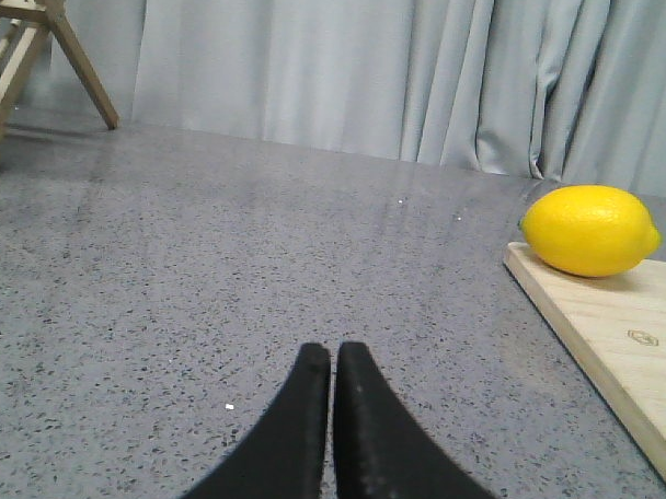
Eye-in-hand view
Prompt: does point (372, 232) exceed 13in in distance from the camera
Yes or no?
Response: Yes.

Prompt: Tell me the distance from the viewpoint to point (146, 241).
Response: 40cm.

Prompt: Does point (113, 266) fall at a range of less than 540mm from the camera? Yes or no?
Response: Yes.

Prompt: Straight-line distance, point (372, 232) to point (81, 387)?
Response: 29cm.

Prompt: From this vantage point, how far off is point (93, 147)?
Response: 60cm.

